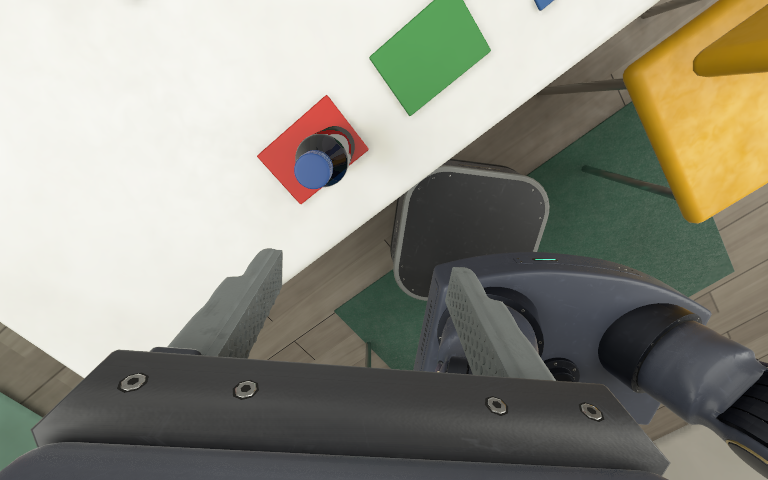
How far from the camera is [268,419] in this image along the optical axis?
0.195 feet

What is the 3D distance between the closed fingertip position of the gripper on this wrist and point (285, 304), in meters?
1.387

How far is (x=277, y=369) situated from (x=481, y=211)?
105.7 centimetres

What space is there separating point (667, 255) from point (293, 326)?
1.652 metres

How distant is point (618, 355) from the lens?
21.19 inches

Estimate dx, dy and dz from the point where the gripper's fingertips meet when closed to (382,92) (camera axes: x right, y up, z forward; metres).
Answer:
(0.006, 0.214, 0.280)

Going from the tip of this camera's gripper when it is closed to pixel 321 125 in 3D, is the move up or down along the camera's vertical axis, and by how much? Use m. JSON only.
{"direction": "up", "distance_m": 0.173}

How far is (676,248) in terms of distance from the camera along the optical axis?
55.53 inches

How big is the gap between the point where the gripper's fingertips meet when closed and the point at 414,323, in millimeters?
1397

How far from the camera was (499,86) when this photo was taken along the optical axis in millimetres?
445

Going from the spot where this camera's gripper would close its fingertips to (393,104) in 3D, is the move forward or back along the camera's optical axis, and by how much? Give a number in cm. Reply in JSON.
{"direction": "forward", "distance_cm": 28.6}

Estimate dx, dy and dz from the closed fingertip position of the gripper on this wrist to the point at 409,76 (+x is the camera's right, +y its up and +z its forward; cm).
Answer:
(4.1, 23.0, 26.9)

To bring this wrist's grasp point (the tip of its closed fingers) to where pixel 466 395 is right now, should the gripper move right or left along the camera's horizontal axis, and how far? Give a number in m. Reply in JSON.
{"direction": "right", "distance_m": 0.026}

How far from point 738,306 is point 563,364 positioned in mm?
1657

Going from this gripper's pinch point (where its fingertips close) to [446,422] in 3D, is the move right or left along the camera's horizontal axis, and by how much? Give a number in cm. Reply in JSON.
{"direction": "right", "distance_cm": 2.0}

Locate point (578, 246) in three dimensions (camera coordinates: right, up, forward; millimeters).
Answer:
(812, -27, 1391)

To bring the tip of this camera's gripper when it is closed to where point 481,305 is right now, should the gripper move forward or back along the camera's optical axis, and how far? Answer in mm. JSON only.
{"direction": "back", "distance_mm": 33}

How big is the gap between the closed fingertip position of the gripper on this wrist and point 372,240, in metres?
1.198

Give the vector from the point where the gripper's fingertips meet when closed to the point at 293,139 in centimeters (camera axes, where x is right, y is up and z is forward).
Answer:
(-11.6, 15.5, 29.3)

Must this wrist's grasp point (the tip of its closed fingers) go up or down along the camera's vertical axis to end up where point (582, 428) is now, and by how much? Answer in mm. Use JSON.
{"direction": "down", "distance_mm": 20}
